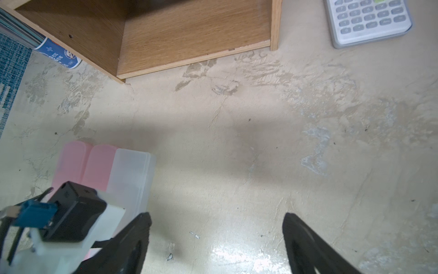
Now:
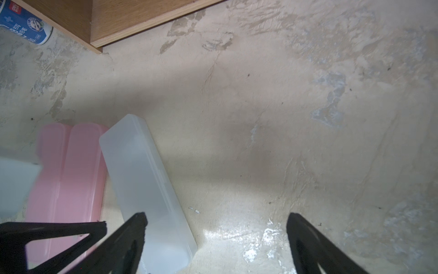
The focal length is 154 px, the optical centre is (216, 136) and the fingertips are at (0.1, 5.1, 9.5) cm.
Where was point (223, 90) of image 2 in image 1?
[227, 130]
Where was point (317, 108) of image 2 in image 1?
[306, 156]
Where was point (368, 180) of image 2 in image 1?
[346, 225]
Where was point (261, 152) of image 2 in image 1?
[256, 189]
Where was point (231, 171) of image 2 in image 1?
[229, 202]
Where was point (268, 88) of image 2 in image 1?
[265, 133]
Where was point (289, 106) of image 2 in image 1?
[282, 150]
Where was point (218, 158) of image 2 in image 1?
[218, 189]
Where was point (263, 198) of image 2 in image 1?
[255, 231]
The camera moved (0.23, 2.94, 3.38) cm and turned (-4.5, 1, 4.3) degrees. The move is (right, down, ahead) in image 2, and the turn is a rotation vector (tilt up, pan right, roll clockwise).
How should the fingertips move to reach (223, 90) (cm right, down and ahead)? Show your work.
In image 1: (227, 130)
Lens distortion: small, but non-square pixels can throw off triangulation
Depth by eye ≈ 21.3 cm
Right of the camera ≈ 1.0 cm
Down from the camera ≈ -5.9 cm
From the fingertips = (right, down, depth) - fingertips = (1.0, -5.9, 21.3) - (0.1, 5.1, 9.5) = (0.9, -11.0, 11.8) cm
Between the fingers? no
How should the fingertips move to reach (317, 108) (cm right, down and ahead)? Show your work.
In image 1: (306, 156)
Lens distortion: small, but non-square pixels can throw off triangulation
Depth by eye ≈ 17.6 cm
Right of the camera ≈ 11.6 cm
Down from the camera ≈ -3.0 cm
From the fingertips = (right, down, depth) - fingertips = (11.6, -3.0, 17.6) - (0.1, 5.1, 9.5) = (11.5, -8.1, 8.1) cm
Between the fingers? no
